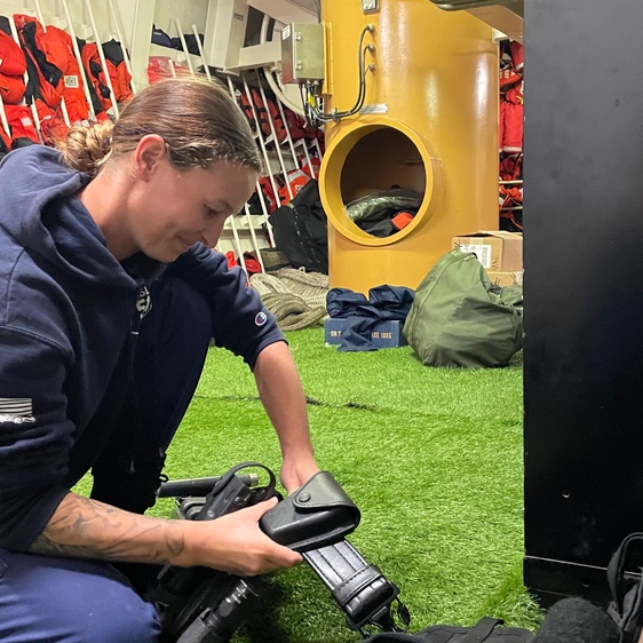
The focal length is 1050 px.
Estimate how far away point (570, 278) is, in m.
1.836
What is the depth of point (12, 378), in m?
1.461
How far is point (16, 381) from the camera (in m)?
1.464
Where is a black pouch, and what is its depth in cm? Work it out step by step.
Position in the image: (311, 515)
Edge pixels: (264, 533), (351, 501)
Size in the image = √((351 - 264)² + (533 - 501)²) = 93 px
Physical size ≈ 14.6 cm
Distance from the camera = focal length · physical size / size in the image = 1050 · 14.6 / 93 = 164.8 cm
